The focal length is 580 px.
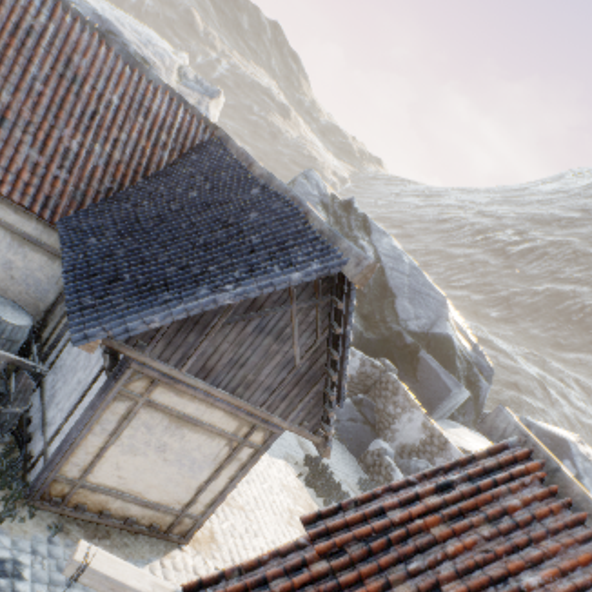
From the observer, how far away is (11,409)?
903 cm

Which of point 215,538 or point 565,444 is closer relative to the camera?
point 215,538

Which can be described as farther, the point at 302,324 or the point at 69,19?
the point at 69,19

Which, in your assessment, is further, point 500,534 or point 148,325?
point 148,325

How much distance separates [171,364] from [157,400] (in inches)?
25.4

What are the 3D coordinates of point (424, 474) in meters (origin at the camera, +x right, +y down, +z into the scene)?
(1.30, 1.83, 5.64)

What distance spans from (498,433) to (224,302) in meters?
3.89

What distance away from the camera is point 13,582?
7.30m

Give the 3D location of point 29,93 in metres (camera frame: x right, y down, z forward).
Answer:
(-4.75, -3.49, 11.39)

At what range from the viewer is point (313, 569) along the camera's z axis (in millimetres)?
4910

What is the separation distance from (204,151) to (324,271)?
20.9 feet

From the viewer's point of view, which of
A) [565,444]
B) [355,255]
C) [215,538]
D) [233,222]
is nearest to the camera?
[355,255]

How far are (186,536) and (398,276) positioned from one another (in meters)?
20.1

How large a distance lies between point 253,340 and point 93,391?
8.33ft

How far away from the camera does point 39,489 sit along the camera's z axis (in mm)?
8613

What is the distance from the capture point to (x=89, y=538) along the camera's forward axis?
886 centimetres

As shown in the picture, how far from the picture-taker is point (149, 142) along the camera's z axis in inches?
511

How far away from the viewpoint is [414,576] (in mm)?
4757

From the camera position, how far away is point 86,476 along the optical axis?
8.79 metres

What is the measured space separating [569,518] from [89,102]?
11.2 m

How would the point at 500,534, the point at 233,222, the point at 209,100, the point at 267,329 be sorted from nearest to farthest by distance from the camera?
the point at 500,534 < the point at 267,329 < the point at 233,222 < the point at 209,100

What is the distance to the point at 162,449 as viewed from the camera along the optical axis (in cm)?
913

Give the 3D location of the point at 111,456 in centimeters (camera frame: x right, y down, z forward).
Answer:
(-287, 254, 885)
